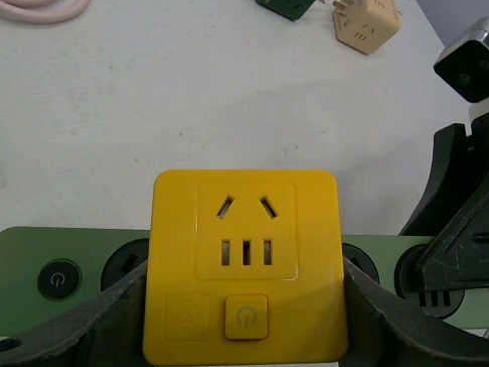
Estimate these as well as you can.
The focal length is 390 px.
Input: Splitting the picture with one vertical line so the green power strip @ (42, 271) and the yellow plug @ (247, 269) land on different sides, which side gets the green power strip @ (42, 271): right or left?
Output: Left.
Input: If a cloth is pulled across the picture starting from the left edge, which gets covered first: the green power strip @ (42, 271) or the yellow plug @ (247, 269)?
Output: The green power strip.
